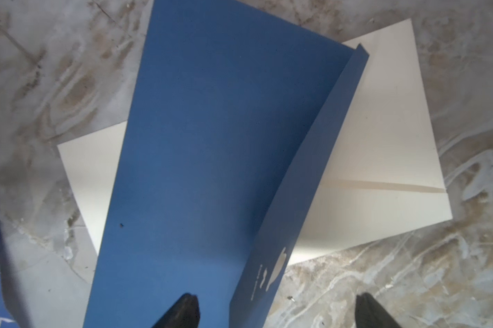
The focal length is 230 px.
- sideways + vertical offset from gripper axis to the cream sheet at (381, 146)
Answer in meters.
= right: 0.060, then up: 0.040
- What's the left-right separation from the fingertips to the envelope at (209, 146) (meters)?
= left: 0.040
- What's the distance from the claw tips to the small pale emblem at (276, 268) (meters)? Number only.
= 0.028
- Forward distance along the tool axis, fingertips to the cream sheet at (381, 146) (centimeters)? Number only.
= 6.7
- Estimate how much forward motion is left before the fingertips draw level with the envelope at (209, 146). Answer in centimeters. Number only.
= 6.1
